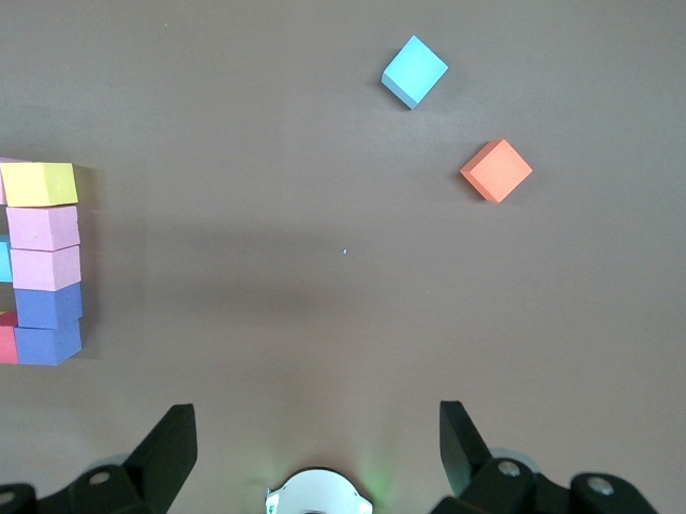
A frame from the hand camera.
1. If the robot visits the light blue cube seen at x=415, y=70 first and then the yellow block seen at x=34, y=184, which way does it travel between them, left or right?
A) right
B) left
B)
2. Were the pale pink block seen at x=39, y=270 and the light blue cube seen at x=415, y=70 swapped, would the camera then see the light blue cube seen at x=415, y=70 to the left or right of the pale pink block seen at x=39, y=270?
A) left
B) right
A)
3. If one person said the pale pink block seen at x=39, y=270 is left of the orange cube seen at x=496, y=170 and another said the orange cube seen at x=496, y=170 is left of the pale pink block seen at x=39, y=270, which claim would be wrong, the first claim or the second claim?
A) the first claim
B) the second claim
B)
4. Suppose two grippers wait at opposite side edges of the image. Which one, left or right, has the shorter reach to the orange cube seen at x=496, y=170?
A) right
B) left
A)
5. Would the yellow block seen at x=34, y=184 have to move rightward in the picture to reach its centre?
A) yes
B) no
A)
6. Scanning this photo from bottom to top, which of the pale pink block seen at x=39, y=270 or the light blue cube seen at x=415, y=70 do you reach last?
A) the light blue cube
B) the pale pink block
A)
